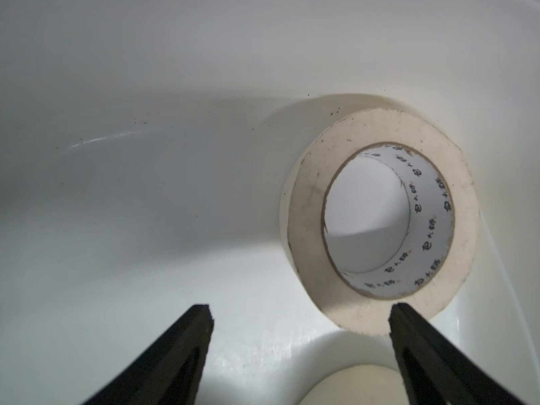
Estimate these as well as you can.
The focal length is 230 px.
The cream art tape roll at <381, 248> on the left side of the tool? True or false?
=> False.
Forward gap along the gripper's axis between gripper tips and the cream art tape roll at <381, 248>? Report lengths in cm.
=> 6
